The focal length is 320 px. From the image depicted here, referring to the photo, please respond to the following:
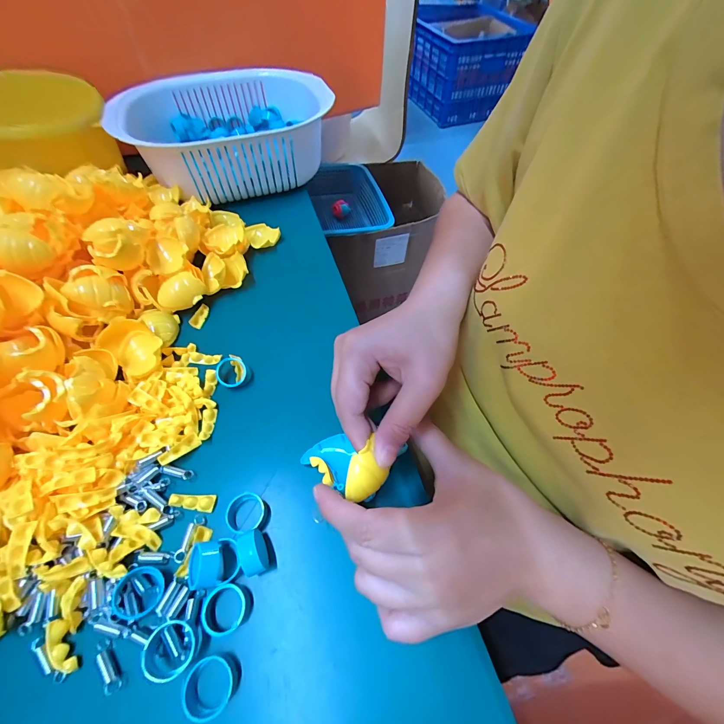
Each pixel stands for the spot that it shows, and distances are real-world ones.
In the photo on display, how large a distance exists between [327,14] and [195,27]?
0.191 meters

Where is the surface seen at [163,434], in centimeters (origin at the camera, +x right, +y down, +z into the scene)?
(-15.0, 5.5, 24.3)

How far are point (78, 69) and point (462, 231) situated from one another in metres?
0.682

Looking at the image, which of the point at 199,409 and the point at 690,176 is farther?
the point at 199,409

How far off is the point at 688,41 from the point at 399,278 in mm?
904

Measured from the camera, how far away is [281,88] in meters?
0.460

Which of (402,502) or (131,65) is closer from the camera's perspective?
(402,502)

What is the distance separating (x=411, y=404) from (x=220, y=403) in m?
0.171

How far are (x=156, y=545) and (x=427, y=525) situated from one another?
180 mm

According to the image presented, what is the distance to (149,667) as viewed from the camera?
0.563ft

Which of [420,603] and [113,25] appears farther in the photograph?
[113,25]

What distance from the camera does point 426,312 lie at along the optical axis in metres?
0.221

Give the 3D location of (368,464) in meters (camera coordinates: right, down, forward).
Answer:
(0.004, 0.066, 0.205)

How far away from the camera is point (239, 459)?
0.844 ft

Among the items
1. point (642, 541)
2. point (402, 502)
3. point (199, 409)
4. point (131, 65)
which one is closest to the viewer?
point (642, 541)

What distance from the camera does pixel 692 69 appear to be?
132 mm

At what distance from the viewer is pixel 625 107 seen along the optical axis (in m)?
0.154

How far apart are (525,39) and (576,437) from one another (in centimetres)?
285.1

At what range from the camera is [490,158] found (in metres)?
0.279

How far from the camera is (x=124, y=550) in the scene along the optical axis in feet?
0.680

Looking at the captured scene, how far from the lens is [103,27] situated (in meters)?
0.415

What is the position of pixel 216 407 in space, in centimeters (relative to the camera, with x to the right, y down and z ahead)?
(-12.2, 3.8, 26.9)

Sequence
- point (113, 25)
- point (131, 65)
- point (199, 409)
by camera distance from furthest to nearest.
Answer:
point (131, 65)
point (113, 25)
point (199, 409)
